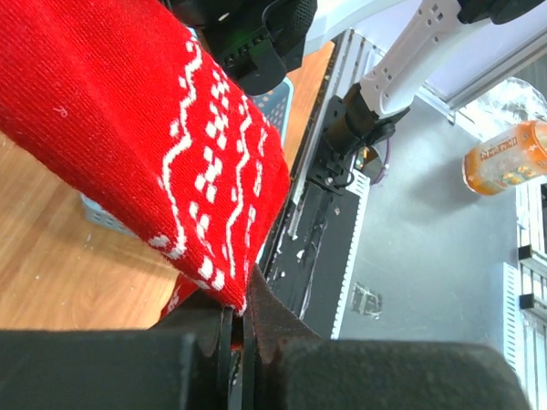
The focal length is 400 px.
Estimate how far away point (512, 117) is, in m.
0.823
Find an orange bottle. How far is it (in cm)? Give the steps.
Pixel: (520, 155)
Opposite edges: (515, 125), (535, 177)
Size in the image = sqrt((535 - 515)^2 + (177 - 125)^2) = 56 px
True size: about 10.2 cm
Distance = focal length * true size / size in the image = 400 * 10.2 / 56 = 72.9 cm
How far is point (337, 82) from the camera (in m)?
0.758
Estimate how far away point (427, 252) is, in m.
0.690
